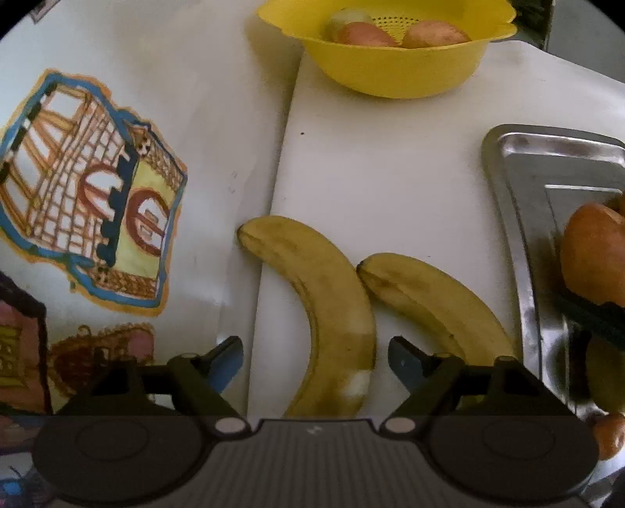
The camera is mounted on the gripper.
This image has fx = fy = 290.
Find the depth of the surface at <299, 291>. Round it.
~16 cm
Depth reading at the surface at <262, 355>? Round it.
~19 cm
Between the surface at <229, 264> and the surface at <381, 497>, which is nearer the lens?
the surface at <381, 497>
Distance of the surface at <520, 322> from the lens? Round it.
~14 cm
